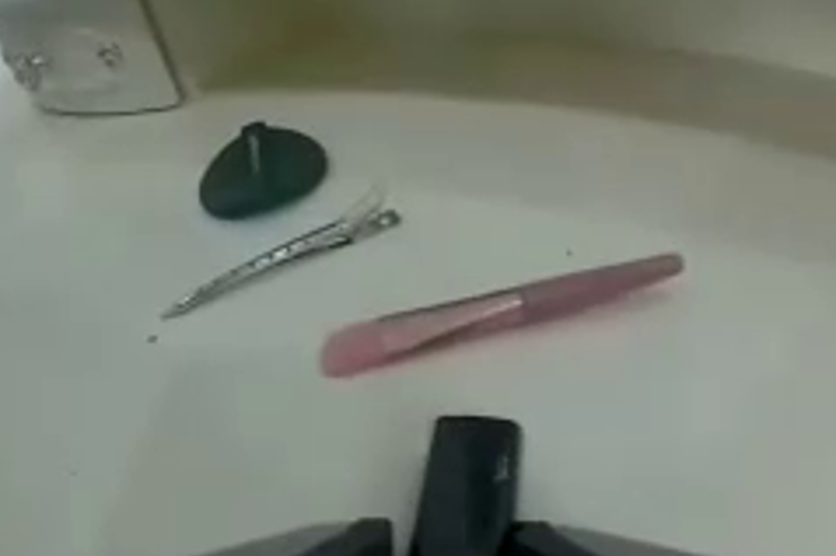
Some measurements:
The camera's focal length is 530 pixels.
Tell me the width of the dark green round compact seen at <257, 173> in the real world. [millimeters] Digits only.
53
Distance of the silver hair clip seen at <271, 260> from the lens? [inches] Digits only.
7
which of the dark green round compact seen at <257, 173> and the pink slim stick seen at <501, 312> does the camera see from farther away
dark green round compact
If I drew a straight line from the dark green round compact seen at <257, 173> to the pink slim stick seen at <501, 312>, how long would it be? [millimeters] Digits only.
115
